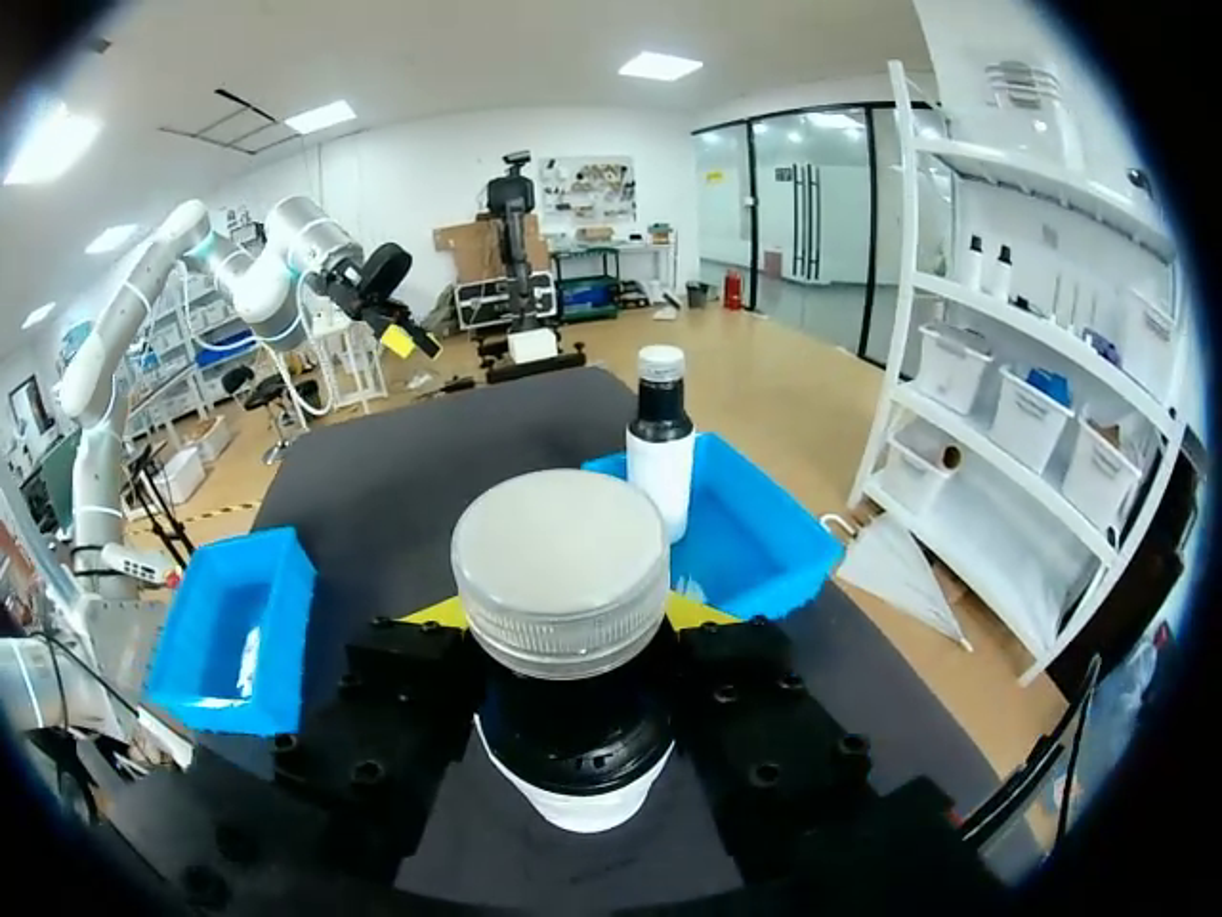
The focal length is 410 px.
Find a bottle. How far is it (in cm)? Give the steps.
Location: (659, 430)
Edges: (627, 445), (694, 445)
Span in the image = 694 − 627 = 67 px
Physical span ≈ 5.9 cm
Depth = focal length × physical span / span in the image = 410 × 5.9 / 67 = 36.1 cm
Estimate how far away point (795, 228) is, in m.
3.137
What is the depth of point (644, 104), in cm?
338.7
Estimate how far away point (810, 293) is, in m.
3.286
